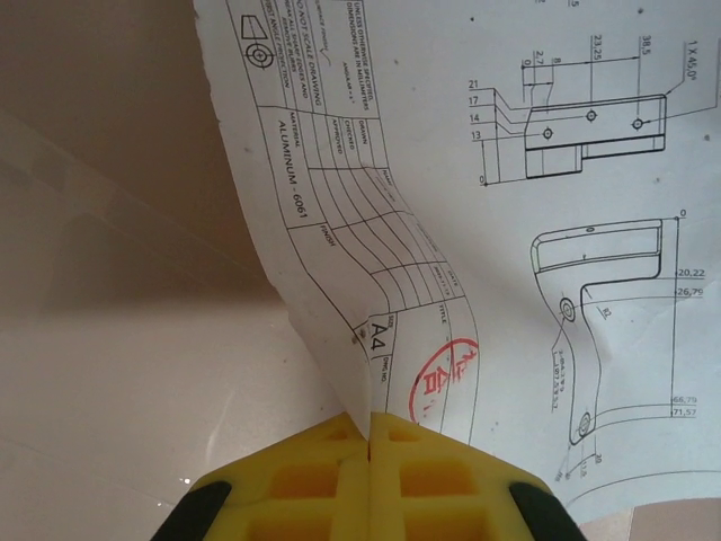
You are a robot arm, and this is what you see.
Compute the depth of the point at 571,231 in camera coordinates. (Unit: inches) 5.9
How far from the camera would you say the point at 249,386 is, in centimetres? 13.6
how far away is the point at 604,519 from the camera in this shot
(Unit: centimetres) 17.3
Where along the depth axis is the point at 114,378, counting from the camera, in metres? 0.127
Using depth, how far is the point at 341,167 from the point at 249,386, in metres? 0.071
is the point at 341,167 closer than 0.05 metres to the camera no
